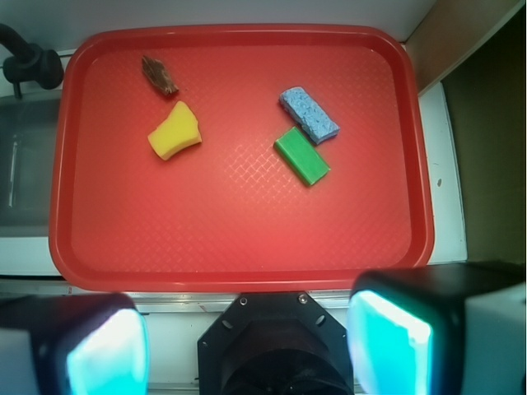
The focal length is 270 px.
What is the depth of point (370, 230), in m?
0.298
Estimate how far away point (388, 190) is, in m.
0.304
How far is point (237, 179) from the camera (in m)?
0.302
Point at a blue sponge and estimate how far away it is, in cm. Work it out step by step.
Position in the image: (309, 113)
Edges: (288, 90), (329, 138)
Size in pixels = √((329 − 288)² + (138 − 90)²) = 63 px
True size ≈ 7.0 cm
Depth = focal length × true size ÷ size in pixels = 270 × 7.0 ÷ 63 = 30.0 cm
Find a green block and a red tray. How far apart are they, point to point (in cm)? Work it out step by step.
Green block: at (302, 155), depth ≈ 29.5 cm
Red tray: at (240, 239), depth ≈ 29.4 cm
Gap across the image ≈ 11.3 cm
Depth gap = 29.5 − 29.4 = 0.1 cm
Distance = √(gap across the image² + depth gap²) = √(11.3² + 0.1²) = 11.3 cm
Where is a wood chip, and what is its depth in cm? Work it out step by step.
Position in the image: (160, 76)
Edges: (149, 81), (166, 70)
Size in pixels = √((166 − 149)² + (81 − 70)²) = 20 px
True size ≈ 2.4 cm
Depth = focal length × true size ÷ size in pixels = 270 × 2.4 ÷ 20 = 32.4 cm
